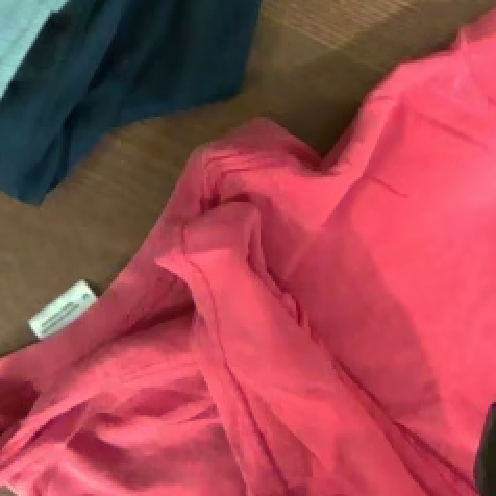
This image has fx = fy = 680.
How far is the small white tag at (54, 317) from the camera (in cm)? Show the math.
Physical span ≈ 3.3 cm
Opposite edges: (34, 333), (90, 290)
Apparent span = √((90 - 34)² + (333 - 290)²) = 71 px
Depth = focal length × physical span / apparent span = 680 × 3.3 / 71 = 31.6 cm
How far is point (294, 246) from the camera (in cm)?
29.9
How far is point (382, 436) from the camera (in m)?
0.30
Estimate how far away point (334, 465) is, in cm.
29.7
